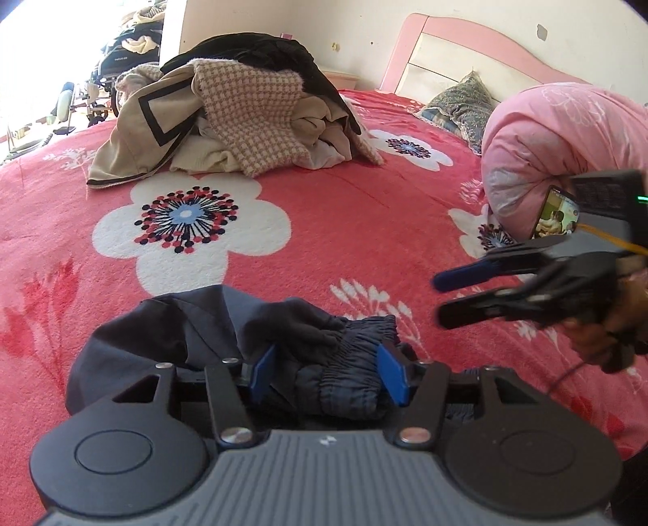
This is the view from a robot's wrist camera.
Locate a lit phone and estimate the distance from the camera (metres). (x=555, y=215), 0.405 m
At which pixel can you see the dark navy garment, and how far away, in metres? (x=227, y=336), 0.182 m
Locate the pink headboard with one point. (x=459, y=40)
